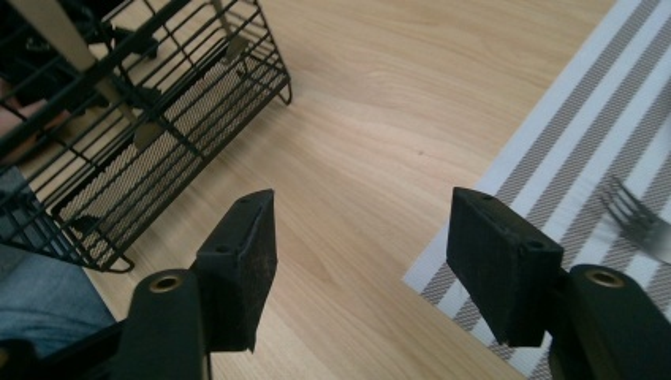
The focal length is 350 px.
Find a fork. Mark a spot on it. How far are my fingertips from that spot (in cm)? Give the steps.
Where the fingertips would meet: pixel (362, 209), depth ≈ 11.2 cm
Fork: pixel (638, 216), depth ≈ 20.1 cm
Ahead = object depth - fingertip depth = 20.1 - 11.2 = 8.9 cm
Right of the fingertips ≈ 17.0 cm
Down from the fingertips ≈ 0.9 cm
Distance = √(ahead² + right² + down²) = √(8.9² + 17.0² + 0.9²) = 19.2 cm
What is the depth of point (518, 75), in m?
0.265
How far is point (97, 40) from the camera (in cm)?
32.9
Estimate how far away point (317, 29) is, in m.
0.338
